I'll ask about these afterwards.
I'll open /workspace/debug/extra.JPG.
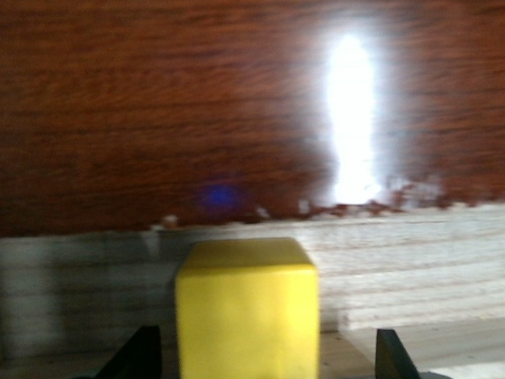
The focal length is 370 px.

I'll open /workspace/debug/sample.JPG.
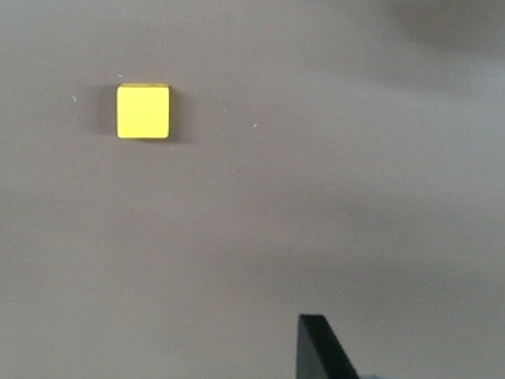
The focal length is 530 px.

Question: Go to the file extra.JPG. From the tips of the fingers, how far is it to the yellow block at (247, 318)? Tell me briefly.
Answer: Roughly 4.7 centimeters.

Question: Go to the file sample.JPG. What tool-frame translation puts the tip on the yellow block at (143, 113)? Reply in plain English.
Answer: 2.3 centimeters to the left, 3.9 centimeters up and 35.8 centimeters forward, relative to the hand.

